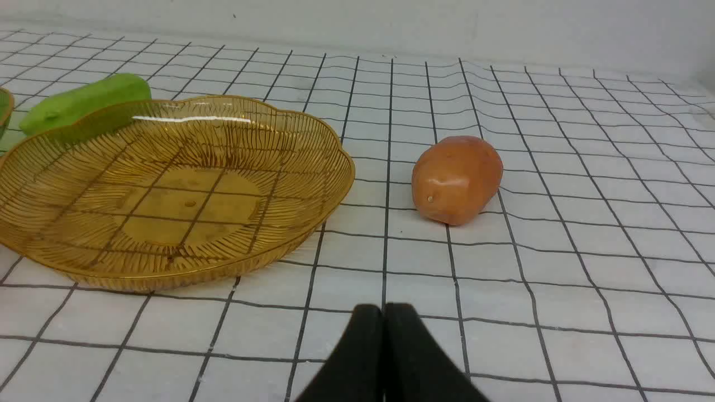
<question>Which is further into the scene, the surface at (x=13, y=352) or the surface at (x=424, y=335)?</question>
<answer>surface at (x=13, y=352)</answer>
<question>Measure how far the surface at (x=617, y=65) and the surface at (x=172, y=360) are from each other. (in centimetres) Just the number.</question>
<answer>68.4</answer>
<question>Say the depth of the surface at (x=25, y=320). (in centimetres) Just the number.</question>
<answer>29.3</answer>
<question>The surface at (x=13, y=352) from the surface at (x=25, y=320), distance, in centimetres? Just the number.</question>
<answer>2.4</answer>
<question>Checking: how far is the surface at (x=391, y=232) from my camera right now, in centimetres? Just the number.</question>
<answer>38.0</answer>
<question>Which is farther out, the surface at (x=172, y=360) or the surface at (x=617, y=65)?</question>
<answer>surface at (x=617, y=65)</answer>
